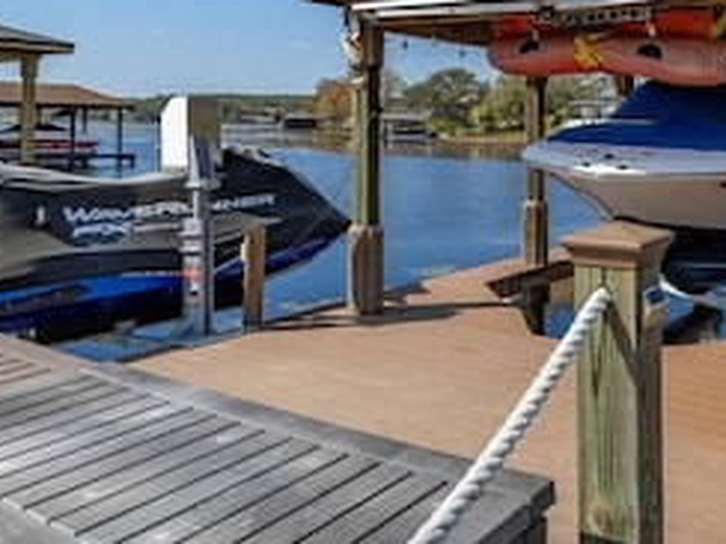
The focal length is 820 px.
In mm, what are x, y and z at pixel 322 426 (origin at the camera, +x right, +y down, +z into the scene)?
(-85, 413, 2453)

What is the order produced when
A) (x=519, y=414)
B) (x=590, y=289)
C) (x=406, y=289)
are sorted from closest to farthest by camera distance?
(x=519, y=414) < (x=590, y=289) < (x=406, y=289)

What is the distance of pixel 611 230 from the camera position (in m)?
1.91

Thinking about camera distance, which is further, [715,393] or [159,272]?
[159,272]

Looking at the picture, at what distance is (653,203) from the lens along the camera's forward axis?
23.9 ft

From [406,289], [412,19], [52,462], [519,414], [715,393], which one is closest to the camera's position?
[519,414]

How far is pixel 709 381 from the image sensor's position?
5076mm

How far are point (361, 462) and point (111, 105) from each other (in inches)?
1028

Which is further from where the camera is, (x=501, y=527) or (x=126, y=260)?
(x=126, y=260)

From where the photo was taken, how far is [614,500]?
1950 mm

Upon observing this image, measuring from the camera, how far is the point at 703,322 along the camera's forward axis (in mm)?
8367

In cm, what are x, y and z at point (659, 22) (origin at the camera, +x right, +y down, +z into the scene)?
(235, -198, 601)

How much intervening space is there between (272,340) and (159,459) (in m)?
4.43

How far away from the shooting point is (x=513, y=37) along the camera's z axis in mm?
7217

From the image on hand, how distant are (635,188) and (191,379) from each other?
4021mm

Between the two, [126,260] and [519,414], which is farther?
[126,260]

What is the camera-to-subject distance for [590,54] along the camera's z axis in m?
6.31

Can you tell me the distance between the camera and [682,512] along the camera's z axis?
3397 mm

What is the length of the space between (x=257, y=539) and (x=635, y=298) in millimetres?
939

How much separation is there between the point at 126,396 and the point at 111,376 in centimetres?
27

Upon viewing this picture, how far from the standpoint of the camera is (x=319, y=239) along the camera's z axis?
1122 centimetres

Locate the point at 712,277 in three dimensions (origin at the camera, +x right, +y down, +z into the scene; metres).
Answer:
(3.32, 0.07, 7.39)

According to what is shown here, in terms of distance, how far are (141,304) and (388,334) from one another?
10.8ft
